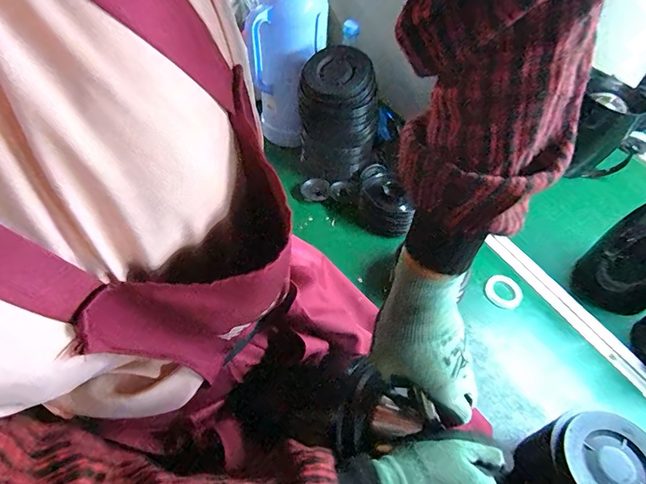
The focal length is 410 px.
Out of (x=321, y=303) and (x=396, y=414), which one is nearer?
(x=396, y=414)

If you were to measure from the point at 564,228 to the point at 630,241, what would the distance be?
18.1cm

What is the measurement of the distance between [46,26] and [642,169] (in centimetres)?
109.5

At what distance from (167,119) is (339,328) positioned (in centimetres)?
32.3

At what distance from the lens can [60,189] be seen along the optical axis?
16.7 centimetres

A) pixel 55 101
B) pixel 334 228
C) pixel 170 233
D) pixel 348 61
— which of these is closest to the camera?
pixel 55 101

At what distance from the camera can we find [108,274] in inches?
8.14

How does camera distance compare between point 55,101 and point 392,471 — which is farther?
point 392,471

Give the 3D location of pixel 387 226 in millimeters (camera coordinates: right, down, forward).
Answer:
(116, -28, 732)

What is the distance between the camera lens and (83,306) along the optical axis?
0.196 meters

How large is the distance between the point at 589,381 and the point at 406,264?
0.473m

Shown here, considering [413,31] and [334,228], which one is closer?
[413,31]

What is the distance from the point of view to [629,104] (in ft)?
2.503

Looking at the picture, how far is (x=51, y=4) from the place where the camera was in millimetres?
137

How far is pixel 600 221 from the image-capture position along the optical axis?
80.1 centimetres

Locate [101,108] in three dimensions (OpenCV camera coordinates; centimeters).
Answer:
(-8.6, -5.2, 15.7)

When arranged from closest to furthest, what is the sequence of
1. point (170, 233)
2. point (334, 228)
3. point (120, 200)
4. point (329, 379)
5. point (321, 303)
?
point (120, 200), point (170, 233), point (329, 379), point (321, 303), point (334, 228)

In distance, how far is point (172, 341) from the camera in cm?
27.4

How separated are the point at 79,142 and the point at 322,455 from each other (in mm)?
256

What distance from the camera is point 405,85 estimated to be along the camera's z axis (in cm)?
83.5

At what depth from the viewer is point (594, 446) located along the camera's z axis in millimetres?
429

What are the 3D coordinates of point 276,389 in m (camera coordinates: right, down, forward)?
(-0.050, 0.157, 0.430)

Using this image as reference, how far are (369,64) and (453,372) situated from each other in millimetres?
547
